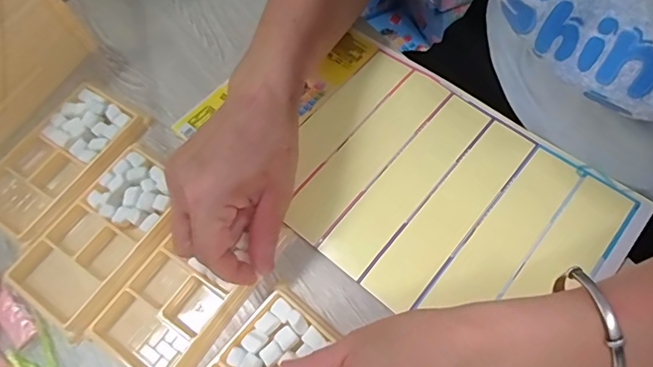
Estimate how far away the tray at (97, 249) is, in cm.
34.3
